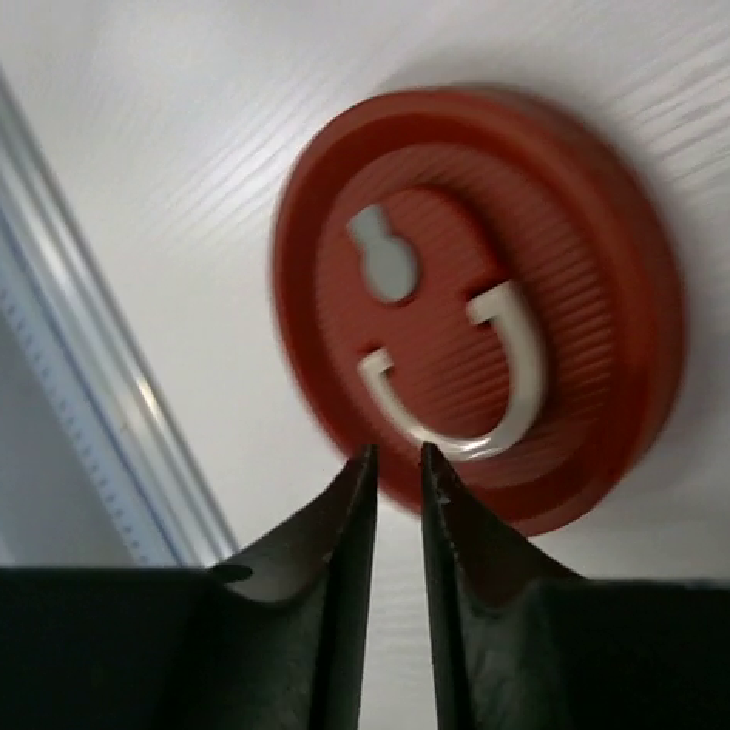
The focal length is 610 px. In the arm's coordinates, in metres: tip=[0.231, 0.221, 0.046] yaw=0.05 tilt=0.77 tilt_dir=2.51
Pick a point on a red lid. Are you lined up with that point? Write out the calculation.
Red lid: at (491, 193)
Spot straight below the gripper: (438, 428)
Error right in the picture ≈ 0.010 m
Error up in the picture ≈ 0.062 m
Picture right, in the arm's axes = (cos(yaw), sin(yaw)) = (cos(0.05), sin(0.05)) = (0.999, 0.050)
Picture up, in the arm's axes = (-sin(yaw), cos(yaw)) = (-0.050, 0.999)
Move = error right · picture right + error up · picture up = 0.010 · (0.999, 0.050) + 0.062 · (-0.050, 0.999) = (0.007, 0.062) m
New position = tip + move = (0.231, 0.221) + (0.007, 0.062) = (0.238, 0.283) m
Length of the move = √(0.007² + 0.062²) = 0.062 m
Lined up (within 0.02 m)? 0.062 ≥ 0.02, so no
